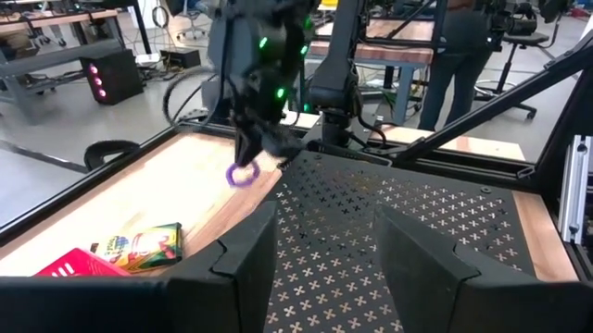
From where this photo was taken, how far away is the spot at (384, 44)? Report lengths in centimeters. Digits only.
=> 157
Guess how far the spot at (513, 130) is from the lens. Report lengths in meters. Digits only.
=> 2.80
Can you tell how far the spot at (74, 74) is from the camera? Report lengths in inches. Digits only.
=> 153
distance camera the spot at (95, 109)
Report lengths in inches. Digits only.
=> 137
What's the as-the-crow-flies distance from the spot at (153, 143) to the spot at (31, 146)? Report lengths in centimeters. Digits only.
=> 298
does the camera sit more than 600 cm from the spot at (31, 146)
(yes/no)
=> no
